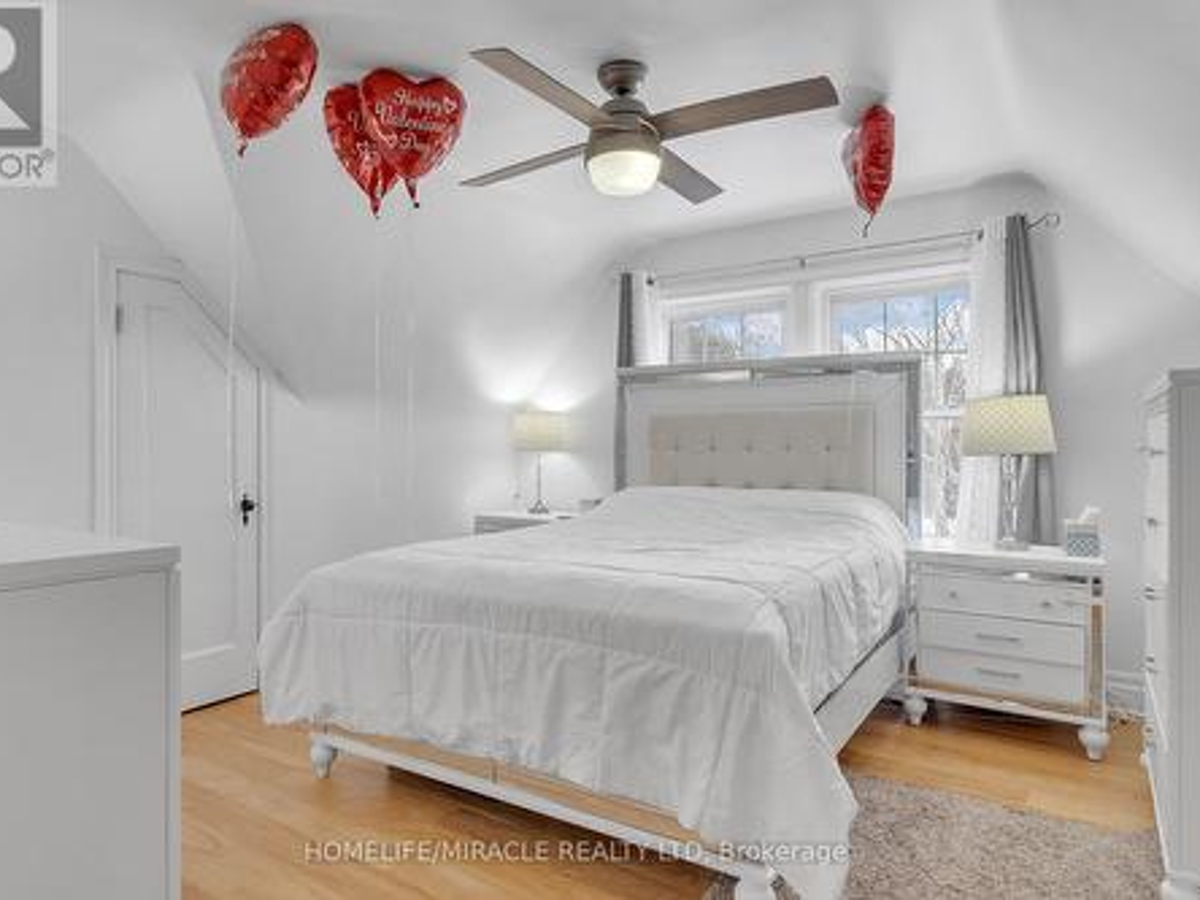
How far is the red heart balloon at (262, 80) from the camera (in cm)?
222.1
